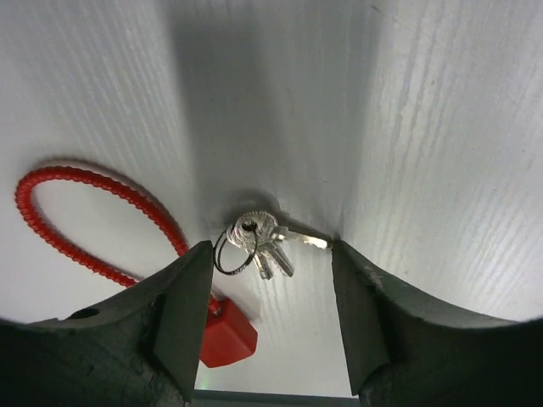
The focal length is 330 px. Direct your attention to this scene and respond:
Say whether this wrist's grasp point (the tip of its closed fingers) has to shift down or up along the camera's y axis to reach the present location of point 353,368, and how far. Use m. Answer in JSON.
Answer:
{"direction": "down", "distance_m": 0.033}

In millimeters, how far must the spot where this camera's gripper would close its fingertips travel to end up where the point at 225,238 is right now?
21

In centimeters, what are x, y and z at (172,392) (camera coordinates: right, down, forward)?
(-2.7, 4.9, 8.5)

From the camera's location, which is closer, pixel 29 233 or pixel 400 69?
pixel 400 69

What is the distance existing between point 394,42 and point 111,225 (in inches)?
5.36

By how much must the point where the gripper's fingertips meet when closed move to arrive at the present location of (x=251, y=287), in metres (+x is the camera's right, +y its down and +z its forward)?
(-0.011, 0.026, 0.025)

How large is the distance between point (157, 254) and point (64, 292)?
8.0cm

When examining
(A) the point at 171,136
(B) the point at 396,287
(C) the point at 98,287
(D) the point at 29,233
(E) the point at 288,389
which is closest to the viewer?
(B) the point at 396,287

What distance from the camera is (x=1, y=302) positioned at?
0.210 m

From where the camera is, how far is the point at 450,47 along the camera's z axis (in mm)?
91

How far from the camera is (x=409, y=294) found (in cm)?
8.5

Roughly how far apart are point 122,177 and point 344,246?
3.67 inches

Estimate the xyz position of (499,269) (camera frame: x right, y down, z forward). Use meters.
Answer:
(0.101, 0.030, 0.148)

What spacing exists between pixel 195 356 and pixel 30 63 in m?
0.110

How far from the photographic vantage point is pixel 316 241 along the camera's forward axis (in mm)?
145

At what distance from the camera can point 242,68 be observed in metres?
0.100

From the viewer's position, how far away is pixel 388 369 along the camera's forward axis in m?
0.072

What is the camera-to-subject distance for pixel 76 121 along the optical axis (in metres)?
0.117

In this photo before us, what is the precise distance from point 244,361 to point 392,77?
0.212m

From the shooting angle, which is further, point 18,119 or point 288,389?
point 288,389

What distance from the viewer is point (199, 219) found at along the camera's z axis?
144 mm

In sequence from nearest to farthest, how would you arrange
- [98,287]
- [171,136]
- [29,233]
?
1. [171,136]
2. [29,233]
3. [98,287]

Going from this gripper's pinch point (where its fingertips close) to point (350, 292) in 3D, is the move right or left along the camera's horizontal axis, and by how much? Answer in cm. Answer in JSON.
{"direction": "right", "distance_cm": 2.6}

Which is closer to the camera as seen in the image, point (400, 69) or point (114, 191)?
point (400, 69)

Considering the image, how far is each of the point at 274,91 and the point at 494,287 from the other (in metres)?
0.140

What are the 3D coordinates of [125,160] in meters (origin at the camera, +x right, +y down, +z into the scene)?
(-0.058, -0.016, 0.127)

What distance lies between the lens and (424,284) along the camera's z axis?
160mm
